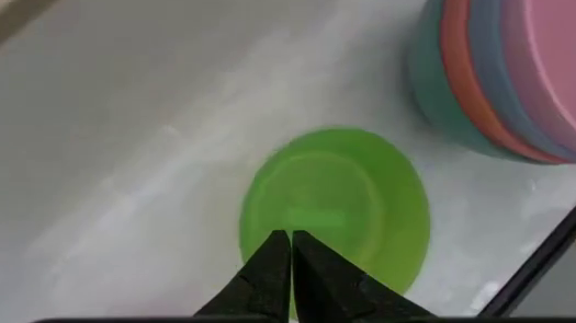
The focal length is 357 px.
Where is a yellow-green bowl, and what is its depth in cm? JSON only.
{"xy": [334, 208], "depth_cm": 26.7}
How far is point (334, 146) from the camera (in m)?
0.267
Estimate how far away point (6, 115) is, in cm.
22.8
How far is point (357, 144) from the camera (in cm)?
26.8
